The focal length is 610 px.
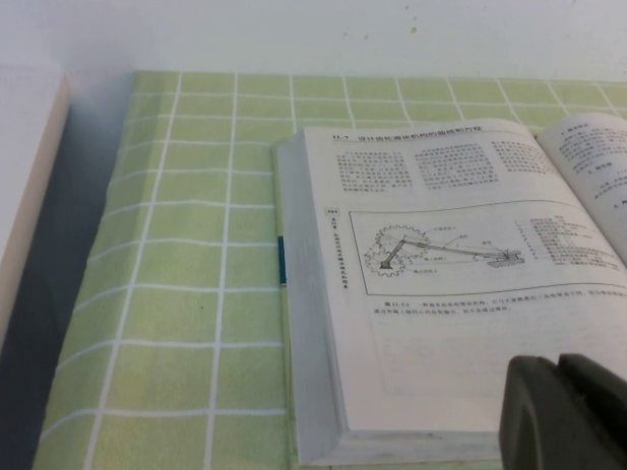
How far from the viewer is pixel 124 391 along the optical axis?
0.939 feet

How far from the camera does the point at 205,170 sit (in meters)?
0.445

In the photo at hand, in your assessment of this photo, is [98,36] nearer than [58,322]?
Yes

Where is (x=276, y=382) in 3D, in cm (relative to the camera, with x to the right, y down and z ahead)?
(-1.8, 7.1, 29.6)

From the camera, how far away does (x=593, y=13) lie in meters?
0.582

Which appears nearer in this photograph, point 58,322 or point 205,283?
point 205,283

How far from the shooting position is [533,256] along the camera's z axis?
1.156 ft

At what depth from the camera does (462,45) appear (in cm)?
58.9

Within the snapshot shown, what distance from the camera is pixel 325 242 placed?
0.357 m

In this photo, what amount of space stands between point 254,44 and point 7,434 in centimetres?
48.4

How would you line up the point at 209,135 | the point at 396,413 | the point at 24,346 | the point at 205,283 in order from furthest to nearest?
the point at 24,346, the point at 209,135, the point at 205,283, the point at 396,413

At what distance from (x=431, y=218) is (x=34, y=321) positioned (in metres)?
0.551

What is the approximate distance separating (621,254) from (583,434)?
1.077ft

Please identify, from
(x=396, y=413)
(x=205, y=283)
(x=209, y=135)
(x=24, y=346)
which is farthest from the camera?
(x=24, y=346)

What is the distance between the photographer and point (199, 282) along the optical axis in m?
0.349

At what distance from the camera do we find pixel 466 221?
379 mm

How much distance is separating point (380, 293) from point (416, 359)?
47mm

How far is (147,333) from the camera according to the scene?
1.035 feet

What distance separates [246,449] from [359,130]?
0.913 feet

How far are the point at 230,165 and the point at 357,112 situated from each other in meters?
0.142

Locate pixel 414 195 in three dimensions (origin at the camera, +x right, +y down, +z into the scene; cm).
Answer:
(6.6, -2.6, 40.2)

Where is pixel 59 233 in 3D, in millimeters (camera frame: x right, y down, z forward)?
(-274, -1, 667)

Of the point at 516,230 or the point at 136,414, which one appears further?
the point at 516,230
